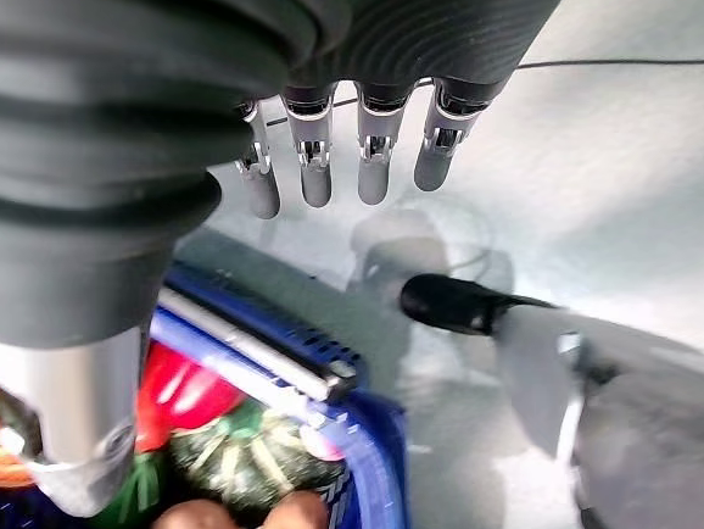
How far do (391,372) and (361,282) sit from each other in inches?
5.19

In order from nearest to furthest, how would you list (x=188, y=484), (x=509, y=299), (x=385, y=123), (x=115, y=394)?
1. (x=115, y=394)
2. (x=385, y=123)
3. (x=188, y=484)
4. (x=509, y=299)

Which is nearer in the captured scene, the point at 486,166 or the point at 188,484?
the point at 188,484

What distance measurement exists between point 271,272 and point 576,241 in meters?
0.408

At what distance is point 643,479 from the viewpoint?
0.512ft

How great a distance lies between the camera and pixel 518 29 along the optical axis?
0.224 feet

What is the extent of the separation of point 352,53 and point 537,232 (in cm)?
50.1

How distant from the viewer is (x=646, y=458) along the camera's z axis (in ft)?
0.524

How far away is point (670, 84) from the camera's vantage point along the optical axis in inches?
19.15

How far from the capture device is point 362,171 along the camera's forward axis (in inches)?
6.05

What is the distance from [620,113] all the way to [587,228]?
0.144 meters

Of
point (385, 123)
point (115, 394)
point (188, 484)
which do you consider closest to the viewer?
point (115, 394)

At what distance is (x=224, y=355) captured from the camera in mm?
206

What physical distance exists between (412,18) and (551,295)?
1.656ft

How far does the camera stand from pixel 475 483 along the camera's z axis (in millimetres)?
505

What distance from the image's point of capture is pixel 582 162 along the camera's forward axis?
1.657 ft

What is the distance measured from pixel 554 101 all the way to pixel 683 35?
16.0cm

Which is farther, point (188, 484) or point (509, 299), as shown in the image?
point (509, 299)

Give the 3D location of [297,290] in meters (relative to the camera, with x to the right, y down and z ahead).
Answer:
(-0.078, 0.038, 0.546)

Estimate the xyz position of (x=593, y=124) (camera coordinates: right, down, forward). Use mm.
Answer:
(301, -173, 503)

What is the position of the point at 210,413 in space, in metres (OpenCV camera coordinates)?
(-0.127, 0.134, 0.331)

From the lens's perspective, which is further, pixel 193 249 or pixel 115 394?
pixel 193 249

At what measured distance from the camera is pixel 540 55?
519mm
